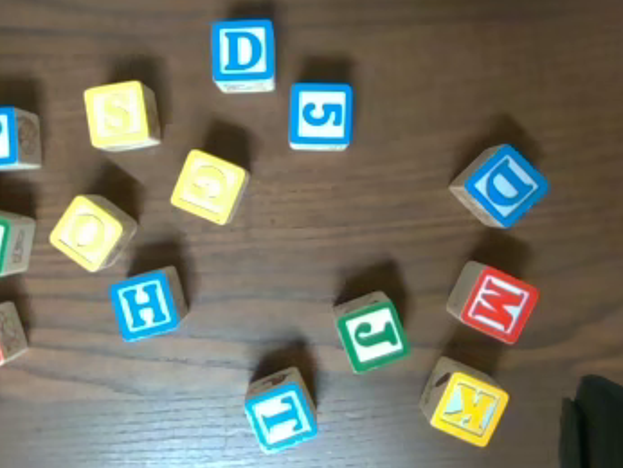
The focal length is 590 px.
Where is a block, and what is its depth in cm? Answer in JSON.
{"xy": [501, 188], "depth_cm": 28.2}
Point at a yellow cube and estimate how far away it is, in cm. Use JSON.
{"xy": [213, 180], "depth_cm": 29.4}
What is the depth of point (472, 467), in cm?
32.0
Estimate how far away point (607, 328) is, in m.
0.310
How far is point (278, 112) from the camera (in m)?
0.320
